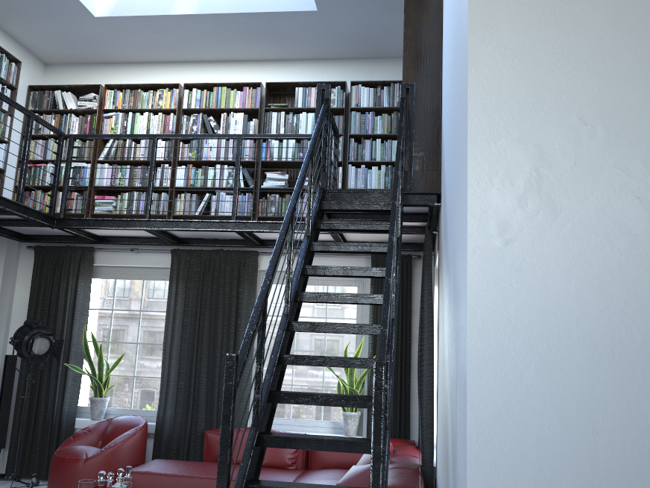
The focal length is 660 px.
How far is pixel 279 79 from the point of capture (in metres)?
7.19

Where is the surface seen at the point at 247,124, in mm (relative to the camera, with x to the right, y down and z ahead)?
(-815, -1252, 6870)

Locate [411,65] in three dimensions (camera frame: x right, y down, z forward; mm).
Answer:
(644, -1336, 4897)

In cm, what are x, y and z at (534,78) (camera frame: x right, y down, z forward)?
(67, -53, 208)

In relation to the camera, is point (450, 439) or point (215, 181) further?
point (215, 181)

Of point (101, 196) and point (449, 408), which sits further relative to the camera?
point (101, 196)

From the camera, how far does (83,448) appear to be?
601cm

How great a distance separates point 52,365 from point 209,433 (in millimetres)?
1922

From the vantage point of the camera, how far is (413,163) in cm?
472

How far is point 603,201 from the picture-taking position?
78.4 inches

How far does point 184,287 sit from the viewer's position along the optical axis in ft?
22.5

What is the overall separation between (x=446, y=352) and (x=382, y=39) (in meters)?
4.15

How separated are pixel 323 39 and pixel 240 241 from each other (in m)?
2.25

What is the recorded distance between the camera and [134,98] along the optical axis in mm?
7114

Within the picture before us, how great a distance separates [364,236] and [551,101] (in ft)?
14.3

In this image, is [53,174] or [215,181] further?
[215,181]

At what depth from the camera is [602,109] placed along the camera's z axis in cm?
204

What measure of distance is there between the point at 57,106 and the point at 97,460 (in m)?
3.79

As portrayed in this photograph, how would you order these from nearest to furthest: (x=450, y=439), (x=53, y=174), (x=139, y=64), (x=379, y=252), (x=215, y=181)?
1. (x=450, y=439)
2. (x=379, y=252)
3. (x=53, y=174)
4. (x=215, y=181)
5. (x=139, y=64)

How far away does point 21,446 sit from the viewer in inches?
266

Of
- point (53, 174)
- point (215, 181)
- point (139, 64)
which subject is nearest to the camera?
point (53, 174)

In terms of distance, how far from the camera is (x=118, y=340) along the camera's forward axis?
7.09 metres

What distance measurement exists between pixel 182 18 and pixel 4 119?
6.61 feet
